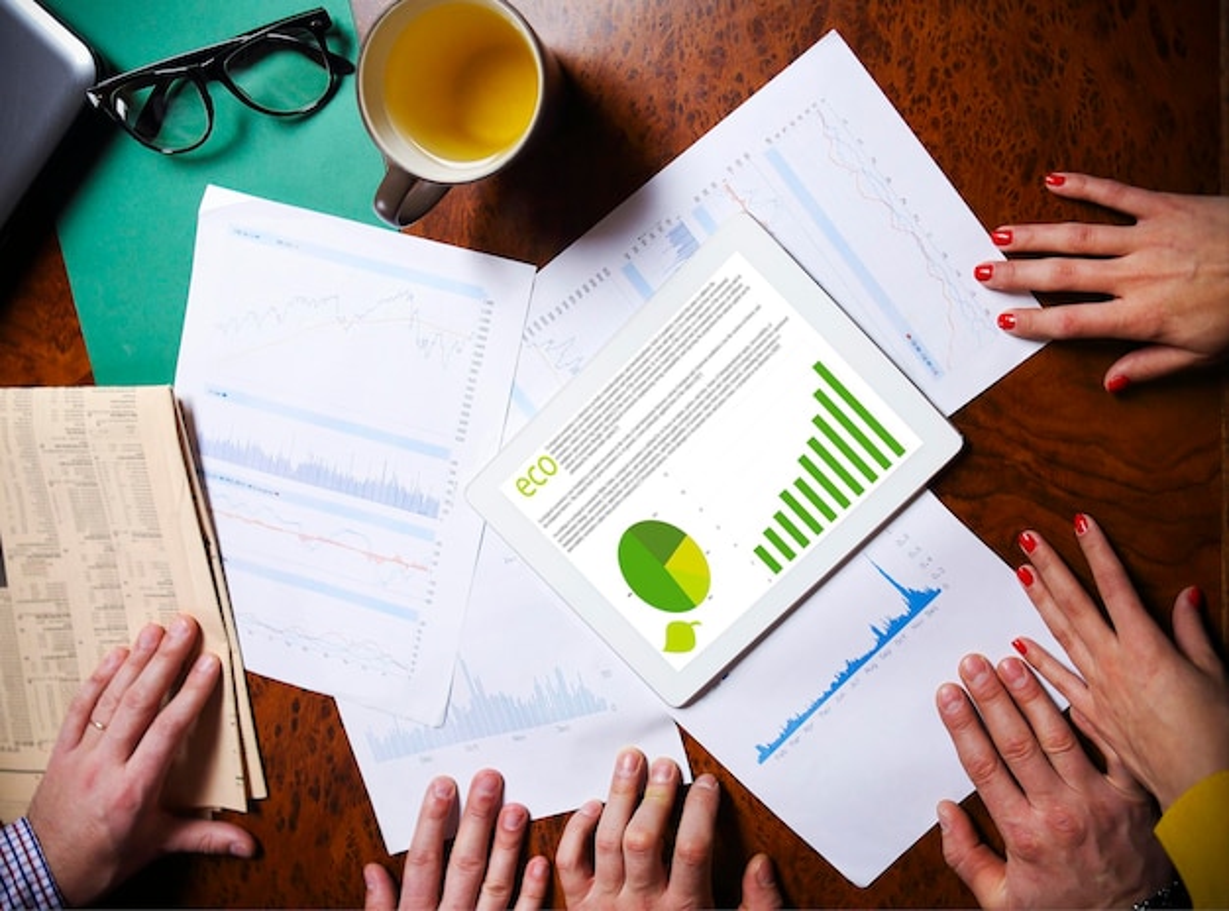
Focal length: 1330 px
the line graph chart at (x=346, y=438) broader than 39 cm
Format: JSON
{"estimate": false}
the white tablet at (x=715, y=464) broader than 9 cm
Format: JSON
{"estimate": true}
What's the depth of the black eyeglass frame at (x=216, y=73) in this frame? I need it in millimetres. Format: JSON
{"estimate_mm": 787}
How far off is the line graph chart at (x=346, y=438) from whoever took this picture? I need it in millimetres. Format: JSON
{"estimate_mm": 801}
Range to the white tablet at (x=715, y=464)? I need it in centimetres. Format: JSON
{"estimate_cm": 77.7}
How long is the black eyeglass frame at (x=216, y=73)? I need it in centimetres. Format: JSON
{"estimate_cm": 14.8}
